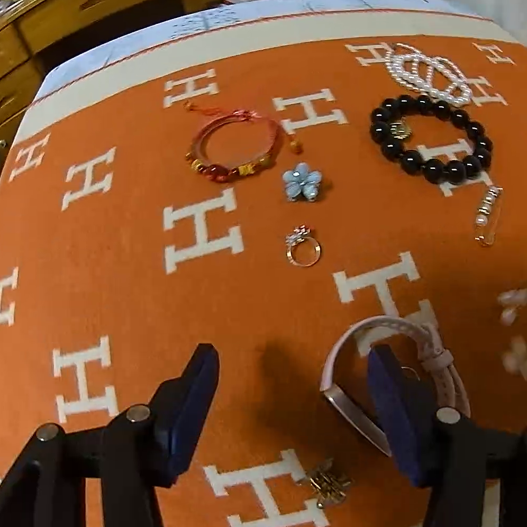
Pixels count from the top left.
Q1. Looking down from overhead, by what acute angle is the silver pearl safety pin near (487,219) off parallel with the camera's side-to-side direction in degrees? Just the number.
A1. 55

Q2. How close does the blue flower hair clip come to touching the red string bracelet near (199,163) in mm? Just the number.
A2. 22

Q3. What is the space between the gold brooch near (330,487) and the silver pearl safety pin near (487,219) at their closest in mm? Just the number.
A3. 146

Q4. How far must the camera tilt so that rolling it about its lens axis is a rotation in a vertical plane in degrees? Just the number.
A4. 66

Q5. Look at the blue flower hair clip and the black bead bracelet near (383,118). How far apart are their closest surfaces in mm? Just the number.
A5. 49

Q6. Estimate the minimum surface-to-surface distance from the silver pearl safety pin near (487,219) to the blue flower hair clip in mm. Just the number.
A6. 97

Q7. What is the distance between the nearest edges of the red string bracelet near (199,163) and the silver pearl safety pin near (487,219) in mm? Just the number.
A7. 129

